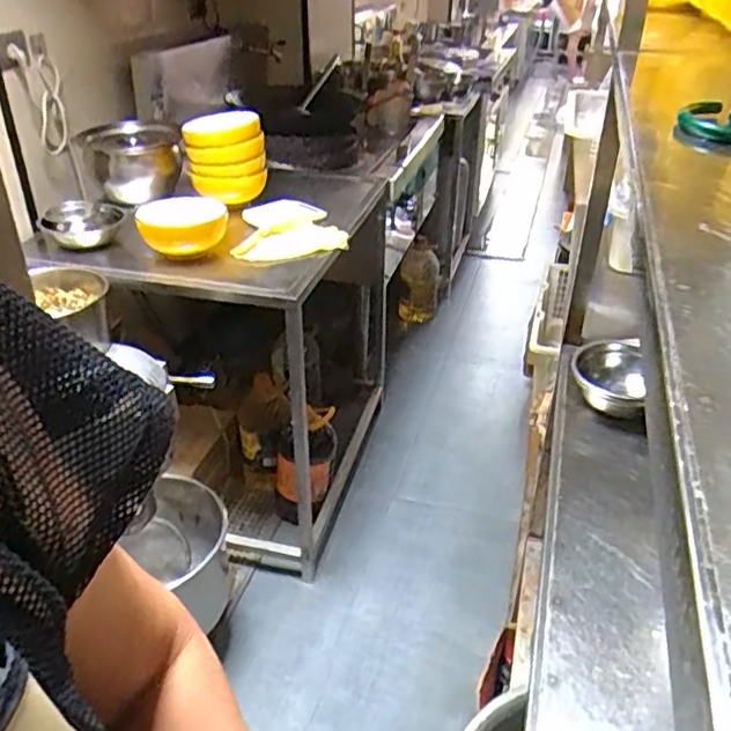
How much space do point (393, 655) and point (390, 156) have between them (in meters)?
1.44

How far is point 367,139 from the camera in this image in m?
2.51

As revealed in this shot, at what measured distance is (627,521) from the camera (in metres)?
0.73

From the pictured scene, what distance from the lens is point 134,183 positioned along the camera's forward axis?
165.2 cm

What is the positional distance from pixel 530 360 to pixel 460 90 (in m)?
1.23

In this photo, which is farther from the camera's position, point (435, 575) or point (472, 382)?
point (472, 382)

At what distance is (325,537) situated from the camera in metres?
1.90

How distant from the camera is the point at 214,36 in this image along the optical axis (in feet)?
7.58

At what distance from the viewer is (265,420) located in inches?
77.10

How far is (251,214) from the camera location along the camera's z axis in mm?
1613

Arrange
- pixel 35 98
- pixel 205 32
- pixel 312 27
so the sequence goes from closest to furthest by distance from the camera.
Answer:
pixel 35 98 < pixel 205 32 < pixel 312 27

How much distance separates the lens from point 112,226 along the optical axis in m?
1.56

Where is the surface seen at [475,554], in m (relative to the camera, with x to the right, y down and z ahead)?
(0.299, 0.511, 1.878)

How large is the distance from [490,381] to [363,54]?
132.0 centimetres

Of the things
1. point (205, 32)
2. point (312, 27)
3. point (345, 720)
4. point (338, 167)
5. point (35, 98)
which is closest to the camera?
point (345, 720)

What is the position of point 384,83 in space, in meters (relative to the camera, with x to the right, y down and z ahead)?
(0.066, -0.980, 2.418)

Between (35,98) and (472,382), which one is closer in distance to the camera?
(35,98)

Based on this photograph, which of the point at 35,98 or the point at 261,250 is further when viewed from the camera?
the point at 35,98

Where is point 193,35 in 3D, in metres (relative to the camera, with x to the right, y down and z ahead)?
(-0.570, -1.096, 2.306)

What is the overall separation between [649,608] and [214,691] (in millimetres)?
435

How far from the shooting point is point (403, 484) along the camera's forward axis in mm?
2052

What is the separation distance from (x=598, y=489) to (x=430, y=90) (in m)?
1.97

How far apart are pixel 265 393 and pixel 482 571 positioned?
75.6 cm
